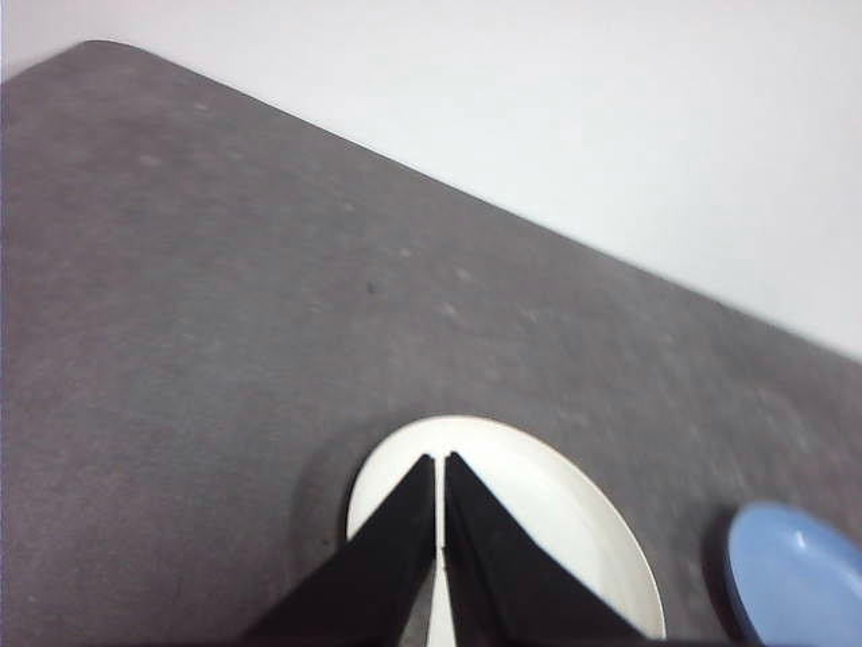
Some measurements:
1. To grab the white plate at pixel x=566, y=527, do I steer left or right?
Right, judging by the image.
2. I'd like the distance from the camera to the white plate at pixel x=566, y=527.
Looks like 40.9 cm.
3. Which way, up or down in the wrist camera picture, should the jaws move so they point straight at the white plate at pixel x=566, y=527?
Go down.
